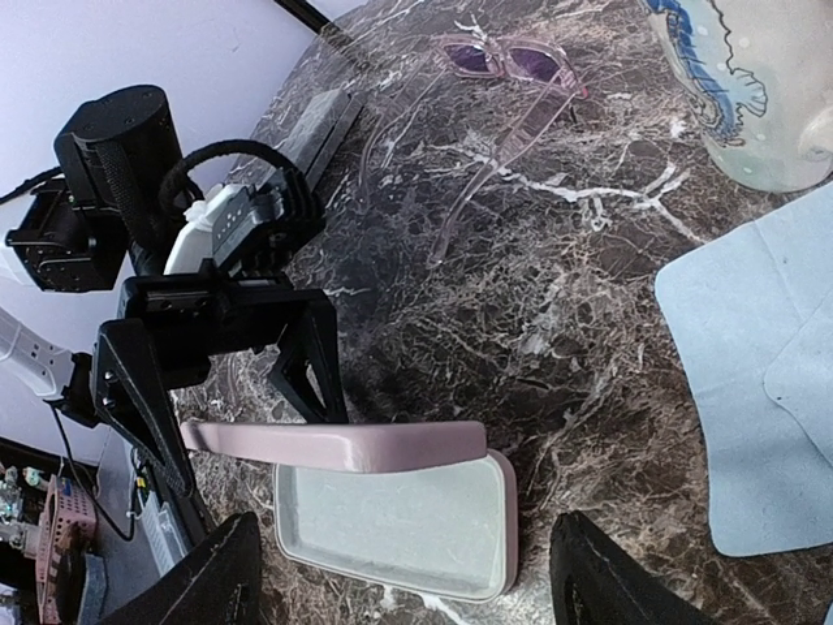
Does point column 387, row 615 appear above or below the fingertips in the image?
Below.

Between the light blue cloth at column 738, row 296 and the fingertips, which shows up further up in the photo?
The light blue cloth at column 738, row 296.

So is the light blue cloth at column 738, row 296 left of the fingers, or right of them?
right

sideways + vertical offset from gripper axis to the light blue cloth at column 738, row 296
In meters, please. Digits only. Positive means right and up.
0.134, 0.031

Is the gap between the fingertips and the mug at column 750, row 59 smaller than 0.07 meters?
Nope.

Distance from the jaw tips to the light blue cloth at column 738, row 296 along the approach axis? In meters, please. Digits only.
0.072

